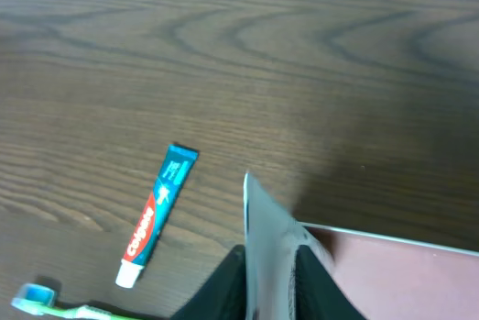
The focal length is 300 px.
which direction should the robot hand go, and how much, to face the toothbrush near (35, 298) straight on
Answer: 9.5 inches left and 7.2 inches down, then it's aligned.
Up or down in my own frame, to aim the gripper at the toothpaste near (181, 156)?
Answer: In gripper coordinates, pointing straight at the toothpaste near (181, 156) requires the gripper to move down.
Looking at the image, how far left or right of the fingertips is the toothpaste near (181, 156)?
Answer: From here, 3.7 inches left.
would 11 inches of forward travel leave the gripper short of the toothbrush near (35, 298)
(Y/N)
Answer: N
